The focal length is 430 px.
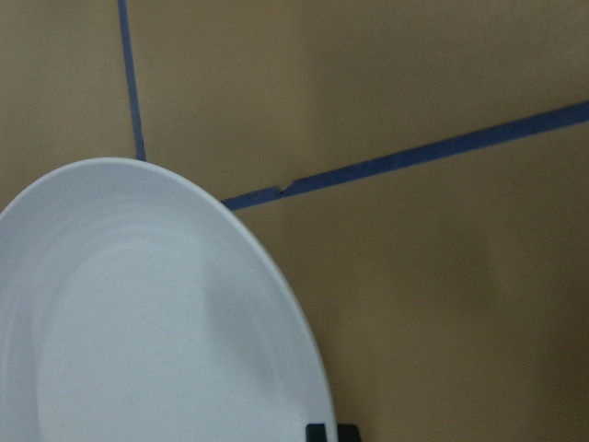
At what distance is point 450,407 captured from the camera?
9.25 inches

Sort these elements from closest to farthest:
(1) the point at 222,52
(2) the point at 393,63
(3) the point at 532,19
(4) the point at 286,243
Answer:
1. (3) the point at 532,19
2. (2) the point at 393,63
3. (4) the point at 286,243
4. (1) the point at 222,52

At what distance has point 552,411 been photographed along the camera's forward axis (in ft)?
0.692

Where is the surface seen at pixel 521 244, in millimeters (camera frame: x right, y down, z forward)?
(116, 13, 218)

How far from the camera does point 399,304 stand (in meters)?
0.250

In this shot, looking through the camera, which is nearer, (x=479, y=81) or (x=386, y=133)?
(x=479, y=81)

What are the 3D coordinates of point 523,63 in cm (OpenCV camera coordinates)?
(11.8, -8.1, 22.0)

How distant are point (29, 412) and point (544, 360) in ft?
0.860

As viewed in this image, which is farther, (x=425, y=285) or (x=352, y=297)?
(x=352, y=297)

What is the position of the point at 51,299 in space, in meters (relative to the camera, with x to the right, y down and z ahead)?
(-0.123, 0.040, 0.214)

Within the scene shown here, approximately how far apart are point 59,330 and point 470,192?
22.6cm

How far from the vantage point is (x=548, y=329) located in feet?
0.695

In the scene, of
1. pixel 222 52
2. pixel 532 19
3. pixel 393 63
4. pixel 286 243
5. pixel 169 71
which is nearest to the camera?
pixel 532 19

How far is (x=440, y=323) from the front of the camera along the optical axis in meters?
0.238

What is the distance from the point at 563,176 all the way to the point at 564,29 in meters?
0.074

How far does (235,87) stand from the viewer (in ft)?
1.017

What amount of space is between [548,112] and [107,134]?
1.111 feet

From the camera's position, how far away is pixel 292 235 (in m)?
0.282

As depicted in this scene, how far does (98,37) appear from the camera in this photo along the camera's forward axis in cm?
38.7

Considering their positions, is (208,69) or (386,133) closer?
(386,133)

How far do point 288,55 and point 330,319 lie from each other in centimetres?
17.7

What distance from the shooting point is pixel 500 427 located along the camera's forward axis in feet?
0.731
